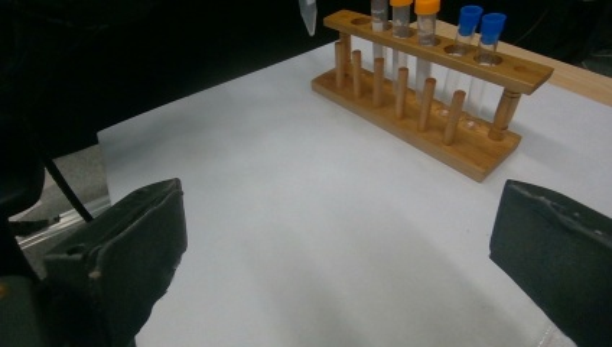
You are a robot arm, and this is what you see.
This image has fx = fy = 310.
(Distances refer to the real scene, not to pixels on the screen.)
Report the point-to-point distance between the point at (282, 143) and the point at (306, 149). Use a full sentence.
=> The real-world distance between the point at (282, 143) and the point at (306, 149) is approximately 1.2 inches.
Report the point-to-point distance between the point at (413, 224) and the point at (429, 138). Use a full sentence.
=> The real-world distance between the point at (413, 224) and the point at (429, 138) is approximately 3.9 inches.
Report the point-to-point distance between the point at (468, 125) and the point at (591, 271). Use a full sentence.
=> The real-world distance between the point at (468, 125) and the point at (591, 271) is approximately 11.4 inches.
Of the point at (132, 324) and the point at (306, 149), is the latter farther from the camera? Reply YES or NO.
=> YES.
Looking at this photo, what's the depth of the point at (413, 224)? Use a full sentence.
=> The camera sees the point at (413, 224) at a depth of 10.4 inches.
